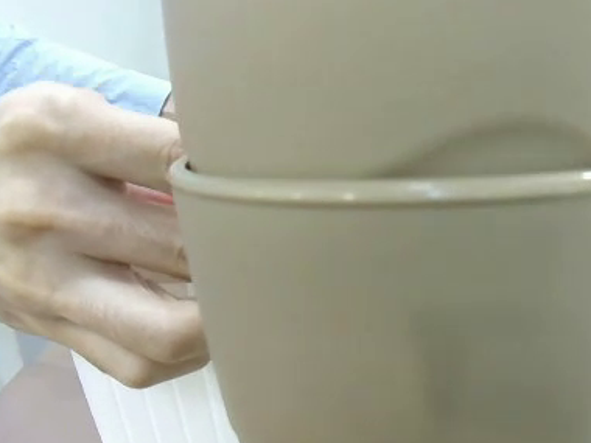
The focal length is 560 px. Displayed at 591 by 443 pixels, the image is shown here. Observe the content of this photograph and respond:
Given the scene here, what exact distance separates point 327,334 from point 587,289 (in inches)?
1.31

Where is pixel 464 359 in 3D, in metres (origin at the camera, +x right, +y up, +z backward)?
(0.021, -0.017, -0.066)

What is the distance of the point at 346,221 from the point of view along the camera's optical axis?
63 mm

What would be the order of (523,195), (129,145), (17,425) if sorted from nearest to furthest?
(523,195) → (129,145) → (17,425)

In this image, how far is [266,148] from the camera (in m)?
0.067

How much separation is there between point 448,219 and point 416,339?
0.016 meters

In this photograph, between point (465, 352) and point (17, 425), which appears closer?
point (465, 352)

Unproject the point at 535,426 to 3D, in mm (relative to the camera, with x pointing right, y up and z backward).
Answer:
(33, -28, -69)

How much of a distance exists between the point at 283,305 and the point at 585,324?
0.039 metres

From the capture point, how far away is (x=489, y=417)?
0.068 metres

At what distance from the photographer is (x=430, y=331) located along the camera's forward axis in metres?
0.065

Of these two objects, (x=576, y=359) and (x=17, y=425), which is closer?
(x=576, y=359)

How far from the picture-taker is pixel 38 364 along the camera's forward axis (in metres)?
0.611

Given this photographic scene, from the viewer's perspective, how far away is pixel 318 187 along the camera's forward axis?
6.4cm

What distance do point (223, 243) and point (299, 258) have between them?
0.48 inches

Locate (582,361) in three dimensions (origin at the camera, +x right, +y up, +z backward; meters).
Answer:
(0.038, -0.019, -0.067)

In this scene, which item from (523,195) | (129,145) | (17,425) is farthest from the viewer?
(17,425)

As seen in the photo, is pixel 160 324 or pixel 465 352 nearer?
pixel 465 352

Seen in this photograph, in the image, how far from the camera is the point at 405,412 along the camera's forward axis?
0.070 m

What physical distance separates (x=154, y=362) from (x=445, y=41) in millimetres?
135

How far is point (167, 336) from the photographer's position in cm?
15.5

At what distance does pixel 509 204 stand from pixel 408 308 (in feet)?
0.056

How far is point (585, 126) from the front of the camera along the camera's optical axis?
0.191 feet
